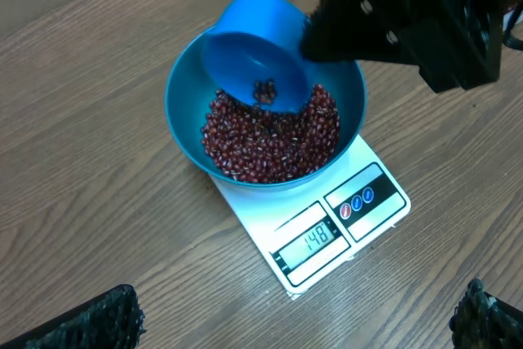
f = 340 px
Operator: What depth does the camera see the scale near (282,211) at?
Robot: Roughly 32.6 centimeters from the viewpoint.
Operator: Is the scale near (282,211) positioned to the left or right of the gripper in this frame?
Robot: The scale near (282,211)? left.
